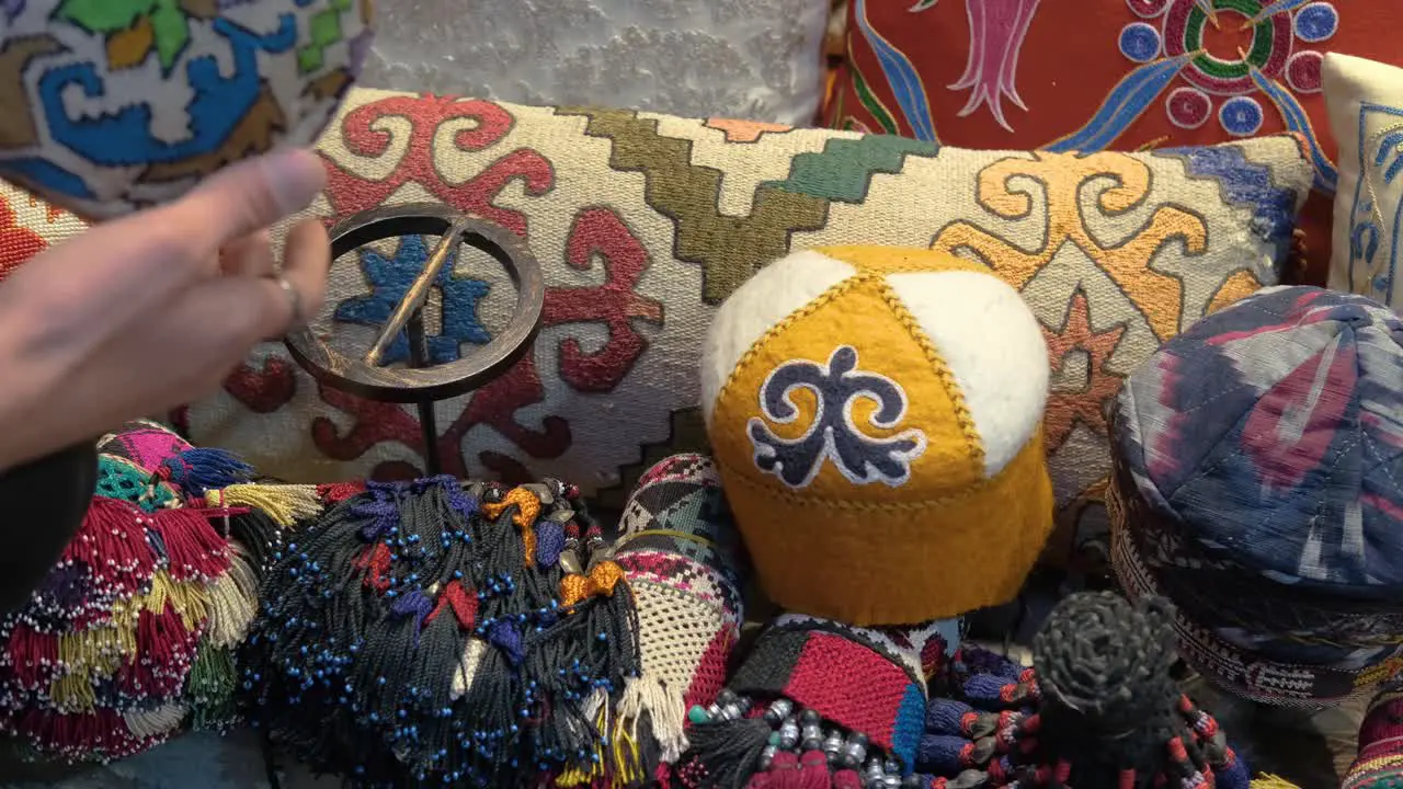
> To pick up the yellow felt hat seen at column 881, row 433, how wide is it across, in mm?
188 mm
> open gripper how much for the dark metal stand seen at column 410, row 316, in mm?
107 mm
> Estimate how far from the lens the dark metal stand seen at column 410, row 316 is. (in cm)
88.0 cm
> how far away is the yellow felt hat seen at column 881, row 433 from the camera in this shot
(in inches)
31.9 in
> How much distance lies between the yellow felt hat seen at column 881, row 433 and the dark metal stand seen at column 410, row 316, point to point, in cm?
25.2 cm
